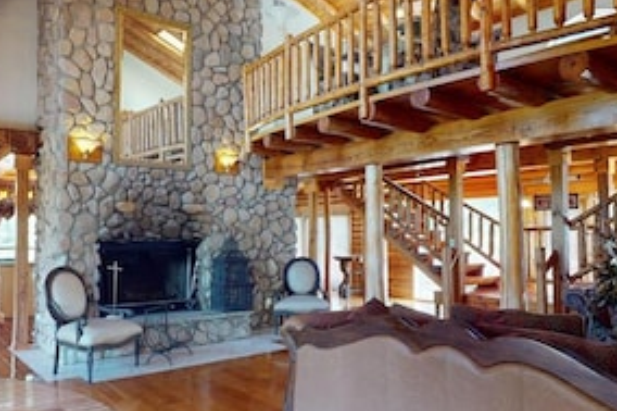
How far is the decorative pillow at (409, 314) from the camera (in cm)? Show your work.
Opposite edges: (389, 305), (434, 320)
Actual size ≈ 24.4 cm
Size in the image = √((434 - 389)² + (320 - 305)²) = 47 px
Focal length ≈ 530 px
Depth = focal length · actual size / size in the image = 530 · 24.4 / 47 = 275.1 cm
